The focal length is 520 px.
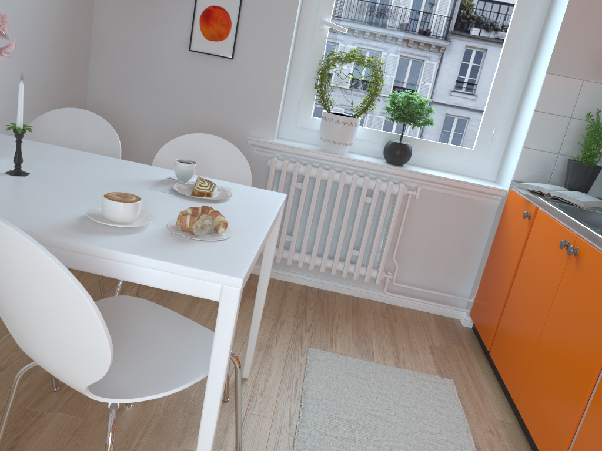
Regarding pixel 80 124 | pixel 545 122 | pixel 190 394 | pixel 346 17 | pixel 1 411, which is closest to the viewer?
pixel 1 411

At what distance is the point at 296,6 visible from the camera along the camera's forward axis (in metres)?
2.71

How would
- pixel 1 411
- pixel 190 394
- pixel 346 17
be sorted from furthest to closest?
pixel 346 17 > pixel 190 394 > pixel 1 411

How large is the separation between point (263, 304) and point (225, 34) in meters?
1.55

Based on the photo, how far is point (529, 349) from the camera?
2.12 m

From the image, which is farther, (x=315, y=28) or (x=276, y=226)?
(x=315, y=28)

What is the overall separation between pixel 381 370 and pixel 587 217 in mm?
1124

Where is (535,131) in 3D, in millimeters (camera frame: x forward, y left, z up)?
(2654, -1276, 448)

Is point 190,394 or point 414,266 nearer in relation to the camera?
point 190,394

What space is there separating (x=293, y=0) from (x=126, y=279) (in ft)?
6.72

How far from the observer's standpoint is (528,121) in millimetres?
2678

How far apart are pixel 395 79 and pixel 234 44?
0.91m

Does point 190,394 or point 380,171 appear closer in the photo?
point 190,394

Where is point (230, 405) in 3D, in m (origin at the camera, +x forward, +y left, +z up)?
(1.91, 0.20, -0.68)

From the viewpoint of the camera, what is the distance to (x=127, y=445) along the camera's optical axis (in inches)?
64.3

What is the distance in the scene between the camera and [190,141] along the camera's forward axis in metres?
2.25

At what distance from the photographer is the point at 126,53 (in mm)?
2876

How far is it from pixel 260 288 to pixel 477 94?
1.75 m

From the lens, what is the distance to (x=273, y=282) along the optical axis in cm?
304

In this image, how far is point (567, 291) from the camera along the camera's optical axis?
6.28 feet

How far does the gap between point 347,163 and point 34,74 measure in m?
1.60

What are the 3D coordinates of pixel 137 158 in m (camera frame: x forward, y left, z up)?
(3.03, 0.86, 0.35)

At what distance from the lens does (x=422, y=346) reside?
263 cm
